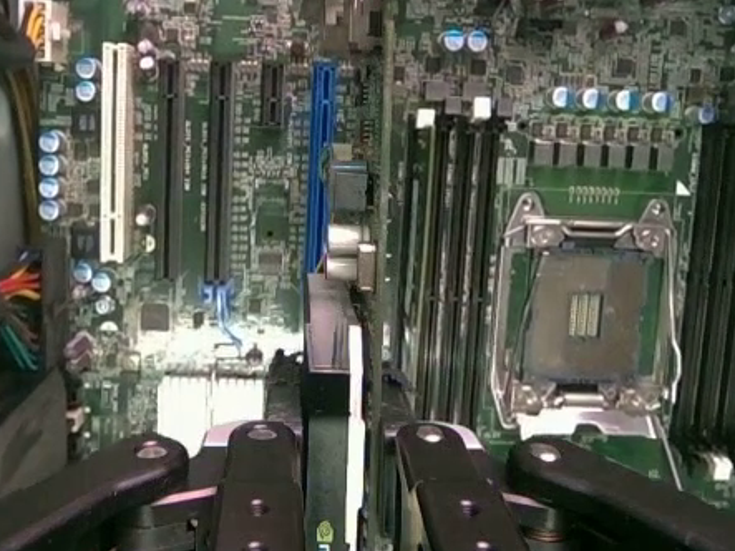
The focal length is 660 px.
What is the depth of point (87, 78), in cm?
26.1
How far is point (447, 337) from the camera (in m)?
0.277
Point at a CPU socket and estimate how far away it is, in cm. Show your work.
Pixel: (586, 354)
Endpoints: (584, 218), (584, 424)
Size in pixels = 424 - 218 = 206 px
True size ≈ 8.7 cm
Depth = focal length × true size / size in pixels = 660 × 8.7 / 206 = 27.9 cm
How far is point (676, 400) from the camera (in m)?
0.281
